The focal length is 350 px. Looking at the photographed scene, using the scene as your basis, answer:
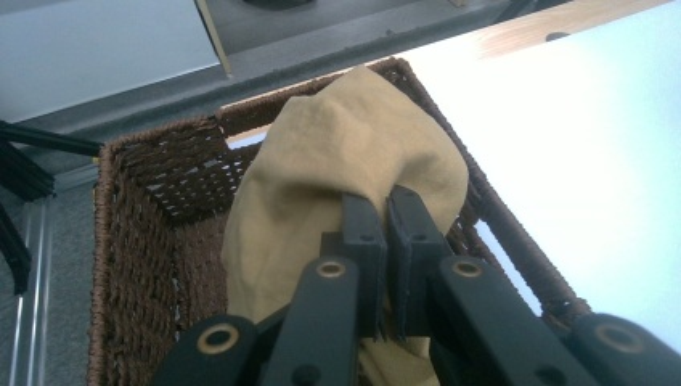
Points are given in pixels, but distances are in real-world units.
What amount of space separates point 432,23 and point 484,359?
5.885ft

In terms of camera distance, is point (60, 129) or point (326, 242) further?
point (60, 129)

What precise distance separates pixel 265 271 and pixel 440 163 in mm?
73

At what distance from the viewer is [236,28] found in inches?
64.86

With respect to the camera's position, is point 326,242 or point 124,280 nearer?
point 326,242

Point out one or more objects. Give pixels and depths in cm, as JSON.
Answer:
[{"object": "cloth", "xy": [338, 169], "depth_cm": 10.2}]

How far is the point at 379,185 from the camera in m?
0.101

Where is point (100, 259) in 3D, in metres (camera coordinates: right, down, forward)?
(-0.150, 0.041, 0.216)

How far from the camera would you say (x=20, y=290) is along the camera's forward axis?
3.272 ft

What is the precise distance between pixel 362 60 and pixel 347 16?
32.2 cm

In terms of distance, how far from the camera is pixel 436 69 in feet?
1.682

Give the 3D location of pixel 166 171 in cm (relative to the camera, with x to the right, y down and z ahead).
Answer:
(-15.4, -1.9, 30.7)

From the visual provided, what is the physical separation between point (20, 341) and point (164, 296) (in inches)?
39.66

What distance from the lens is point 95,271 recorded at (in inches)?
8.25

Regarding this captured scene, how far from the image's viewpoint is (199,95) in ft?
4.506

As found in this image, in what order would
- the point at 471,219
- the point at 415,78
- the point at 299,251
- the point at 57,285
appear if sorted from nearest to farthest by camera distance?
1. the point at 299,251
2. the point at 471,219
3. the point at 415,78
4. the point at 57,285

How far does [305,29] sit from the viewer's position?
161.8 centimetres

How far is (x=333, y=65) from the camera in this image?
1484 mm
